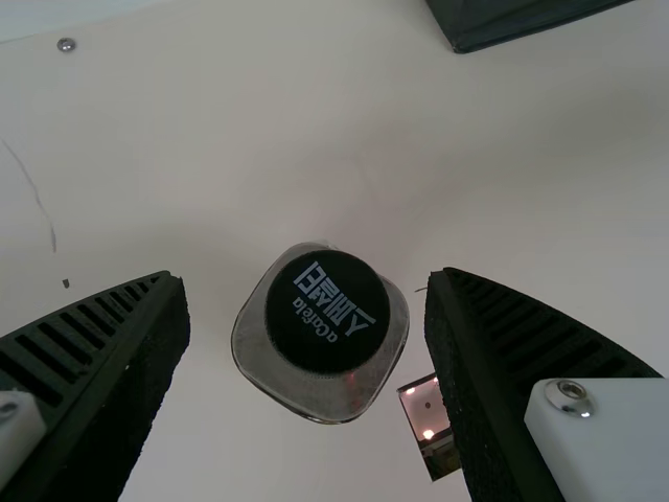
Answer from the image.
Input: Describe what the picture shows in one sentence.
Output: A bottle with a black cap bearing white lettering stands on a pale surface between the two black fingers of a gripper.
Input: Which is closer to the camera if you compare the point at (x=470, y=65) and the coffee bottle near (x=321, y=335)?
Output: The coffee bottle near (x=321, y=335).
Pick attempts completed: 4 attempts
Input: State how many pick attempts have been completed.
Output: 4 pick attempts have been completed.
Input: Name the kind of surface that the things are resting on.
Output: They are on a smooth, pale, off-white surface with a few dark marks.
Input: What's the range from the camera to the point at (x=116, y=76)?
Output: 0.335 meters.
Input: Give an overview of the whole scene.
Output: Seen from above, a clear-sided bottle with a round black cap sits on a pale surface, with a black ridged gripper finger on either side of it. A dark object is partly visible at the top edge, and a small flat item with bright spots on it lies partly behind the right finger. A small round metallic piece is near the top left corner.
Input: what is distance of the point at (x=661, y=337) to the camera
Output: 0.300 meters.
